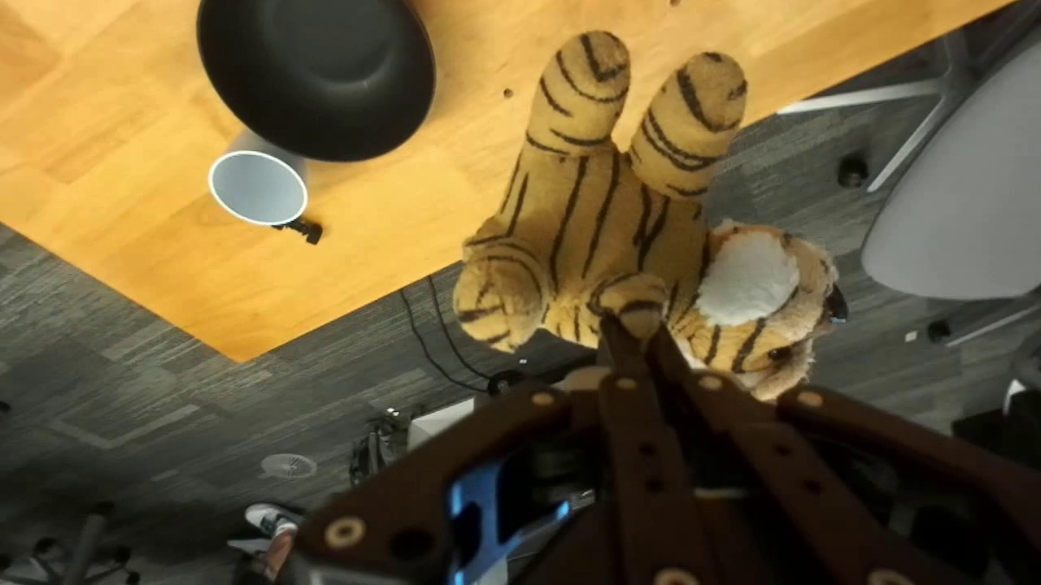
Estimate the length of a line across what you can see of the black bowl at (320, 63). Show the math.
Real span ~ 16.8 cm
Opposite edges: (211, 80), (434, 80)
Apparent span = 434 - 211 = 223 px
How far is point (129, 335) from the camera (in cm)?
189.2
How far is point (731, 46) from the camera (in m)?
0.525
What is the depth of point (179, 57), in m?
0.504
